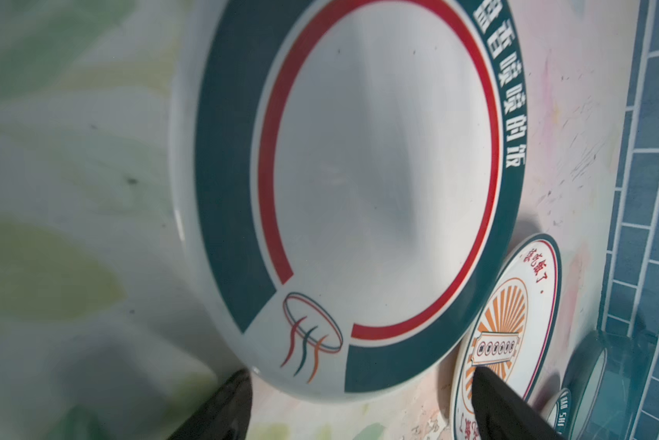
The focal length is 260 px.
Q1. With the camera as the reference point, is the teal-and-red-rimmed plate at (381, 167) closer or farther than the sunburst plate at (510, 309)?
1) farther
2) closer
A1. 2) closer

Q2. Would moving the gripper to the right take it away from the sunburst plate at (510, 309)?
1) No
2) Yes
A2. 1) No

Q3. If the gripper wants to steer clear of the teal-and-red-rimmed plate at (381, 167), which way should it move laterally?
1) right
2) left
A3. 2) left

